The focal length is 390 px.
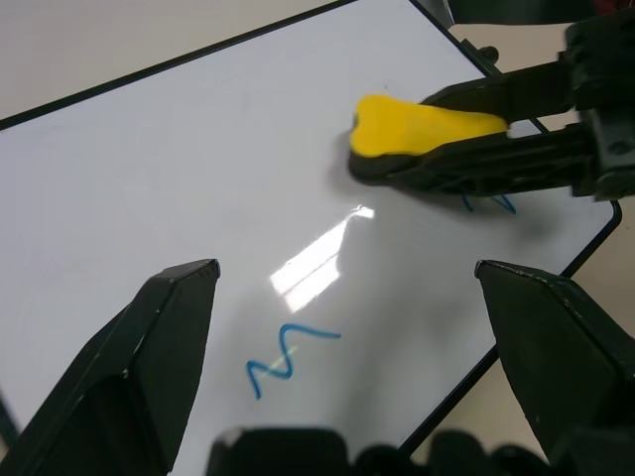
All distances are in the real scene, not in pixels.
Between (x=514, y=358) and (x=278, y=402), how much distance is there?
86 mm

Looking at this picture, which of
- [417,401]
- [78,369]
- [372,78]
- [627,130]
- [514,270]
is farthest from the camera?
[372,78]

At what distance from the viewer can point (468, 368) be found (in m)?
0.17

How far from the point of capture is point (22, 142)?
0.15 metres

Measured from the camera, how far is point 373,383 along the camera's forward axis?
0.15 m

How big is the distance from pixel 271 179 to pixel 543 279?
12.2 cm

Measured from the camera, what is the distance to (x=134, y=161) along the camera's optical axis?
160 mm

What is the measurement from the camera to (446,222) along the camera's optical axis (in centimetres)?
19.2

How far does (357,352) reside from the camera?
15.5 centimetres

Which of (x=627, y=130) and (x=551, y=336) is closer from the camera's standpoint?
(x=551, y=336)

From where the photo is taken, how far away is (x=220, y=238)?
0.16 m

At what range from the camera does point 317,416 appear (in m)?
0.14

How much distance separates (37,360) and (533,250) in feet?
0.72

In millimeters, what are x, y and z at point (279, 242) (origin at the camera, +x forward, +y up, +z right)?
(164, -1, -16)

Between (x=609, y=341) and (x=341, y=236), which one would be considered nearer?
(x=609, y=341)

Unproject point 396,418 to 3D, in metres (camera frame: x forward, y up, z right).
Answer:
(0.150, -0.069, 0.031)

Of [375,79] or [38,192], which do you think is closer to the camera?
[38,192]

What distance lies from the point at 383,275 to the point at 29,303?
134mm

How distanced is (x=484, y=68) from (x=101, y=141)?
8.81 inches

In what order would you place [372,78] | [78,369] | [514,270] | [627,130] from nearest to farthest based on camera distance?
[78,369]
[514,270]
[627,130]
[372,78]

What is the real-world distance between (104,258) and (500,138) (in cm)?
15.5

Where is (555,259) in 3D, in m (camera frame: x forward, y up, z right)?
(0.202, -0.010, 0.125)

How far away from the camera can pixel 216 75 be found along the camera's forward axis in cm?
18.8
